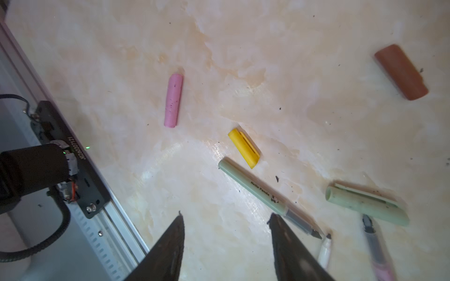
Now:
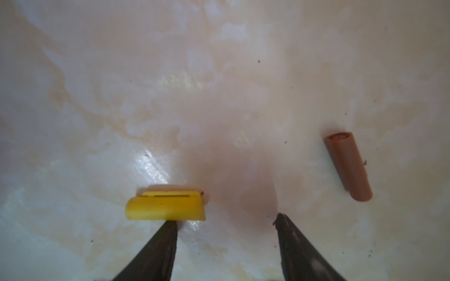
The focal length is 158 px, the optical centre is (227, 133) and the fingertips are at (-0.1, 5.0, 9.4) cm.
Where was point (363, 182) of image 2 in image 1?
[416, 83]
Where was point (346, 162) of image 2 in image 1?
[393, 68]
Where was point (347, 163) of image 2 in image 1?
[395, 68]
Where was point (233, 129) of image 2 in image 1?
[299, 63]
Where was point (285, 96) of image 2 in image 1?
[336, 33]
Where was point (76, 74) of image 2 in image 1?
[216, 50]
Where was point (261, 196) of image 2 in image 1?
[322, 108]
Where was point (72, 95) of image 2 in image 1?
[214, 61]
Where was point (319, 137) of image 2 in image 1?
[369, 56]
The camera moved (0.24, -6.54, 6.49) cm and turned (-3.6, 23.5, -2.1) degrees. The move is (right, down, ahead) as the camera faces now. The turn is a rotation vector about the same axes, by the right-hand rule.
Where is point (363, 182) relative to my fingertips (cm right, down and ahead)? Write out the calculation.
Match in image 1: (416, 83)
Lens distortion: small, but non-square pixels can throw off triangulation
Estimated depth: about 9.1 cm
Right of the camera: about 7.9 cm
Down from the camera: about 2.6 cm
From the fingertips = (right, down, depth) - fingertips = (7.9, 2.6, 9.1) - (-0.1, 5.0, 9.4) = (8.0, -2.4, -0.3) cm
Would the fingertips close on that exact spot? no
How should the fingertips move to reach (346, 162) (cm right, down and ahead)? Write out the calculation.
Match in image 1: (393, 68)
Lens distortion: small, but non-square pixels can throw off triangulation
Estimated depth: about 8.8 cm
Right of the camera = (x - centre x) * depth / focal length = (346 - 227) * 8.8 / 158 = 6.6 cm
Down from the camera = (y - centre y) * depth / focal length = (162 - 133) * 8.8 / 158 = 1.6 cm
From the fingertips = (right, down, depth) - fingertips = (6.6, 1.6, 8.8) - (-0.1, 5.0, 9.4) = (6.7, -3.4, -0.6) cm
Would the fingertips close on that exact spot? no
